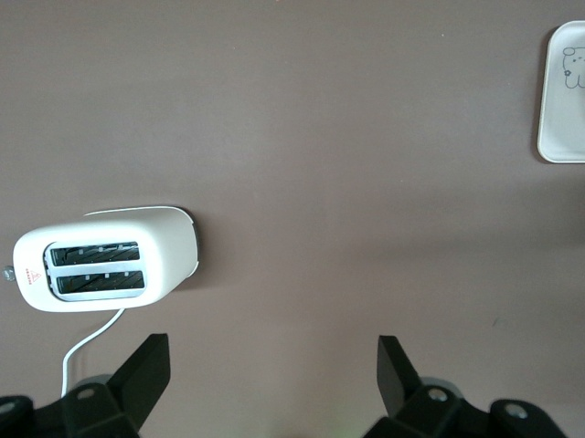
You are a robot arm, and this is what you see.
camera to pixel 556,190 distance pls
about 60.9 centimeters
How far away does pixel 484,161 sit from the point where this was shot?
about 60.7 centimeters
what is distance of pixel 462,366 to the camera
about 66.9 centimeters
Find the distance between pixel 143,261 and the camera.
about 49.8 centimeters
